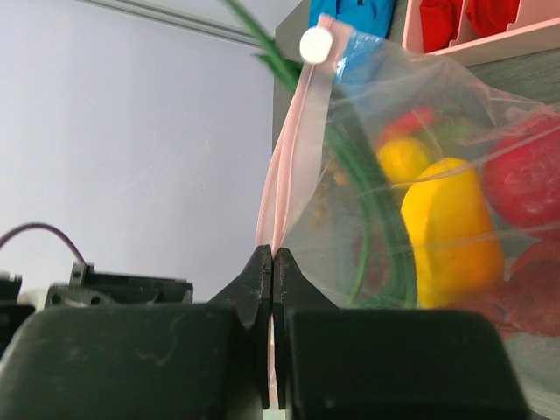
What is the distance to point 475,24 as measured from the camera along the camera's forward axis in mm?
340

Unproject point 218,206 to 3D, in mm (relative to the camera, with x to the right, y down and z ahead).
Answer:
(-172, -10, 939)

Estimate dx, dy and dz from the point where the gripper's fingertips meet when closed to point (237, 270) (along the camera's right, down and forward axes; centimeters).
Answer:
(-12.1, 15.4, 81.9)

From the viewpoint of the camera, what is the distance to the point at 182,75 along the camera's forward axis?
34.95 inches

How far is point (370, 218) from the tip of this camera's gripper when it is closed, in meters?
0.102

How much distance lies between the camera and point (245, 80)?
0.966 meters

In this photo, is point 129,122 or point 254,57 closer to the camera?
point 129,122

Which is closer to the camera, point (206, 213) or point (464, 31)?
point (464, 31)

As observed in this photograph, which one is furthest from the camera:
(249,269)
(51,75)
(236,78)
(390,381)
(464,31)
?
(236,78)

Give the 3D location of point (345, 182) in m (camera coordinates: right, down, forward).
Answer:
(0.040, -0.017, 0.214)

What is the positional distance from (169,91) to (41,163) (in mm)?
340

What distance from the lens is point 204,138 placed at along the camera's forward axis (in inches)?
36.17

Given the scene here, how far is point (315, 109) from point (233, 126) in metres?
0.814

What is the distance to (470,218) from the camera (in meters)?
0.282

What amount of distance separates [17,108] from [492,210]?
2.970ft

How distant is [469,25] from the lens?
0.354 m

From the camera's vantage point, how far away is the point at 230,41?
94.2 cm

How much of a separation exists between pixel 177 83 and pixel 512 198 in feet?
2.675

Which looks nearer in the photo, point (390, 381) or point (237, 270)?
point (390, 381)

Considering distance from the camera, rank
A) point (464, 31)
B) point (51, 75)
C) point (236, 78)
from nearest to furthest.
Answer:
point (464, 31) < point (51, 75) < point (236, 78)

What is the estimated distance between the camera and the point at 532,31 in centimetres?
28.7

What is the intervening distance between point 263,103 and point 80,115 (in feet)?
1.544

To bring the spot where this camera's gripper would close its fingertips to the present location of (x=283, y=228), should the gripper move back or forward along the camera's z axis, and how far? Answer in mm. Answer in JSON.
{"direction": "back", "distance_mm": 18}

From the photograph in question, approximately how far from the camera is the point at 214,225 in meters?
0.937

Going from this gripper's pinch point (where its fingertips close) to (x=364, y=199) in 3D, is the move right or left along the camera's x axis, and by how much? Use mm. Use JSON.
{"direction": "right", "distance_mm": 58}

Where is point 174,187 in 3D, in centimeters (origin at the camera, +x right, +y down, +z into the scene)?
(-27.7, -5.7, 88.7)

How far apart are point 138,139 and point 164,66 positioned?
0.662 feet
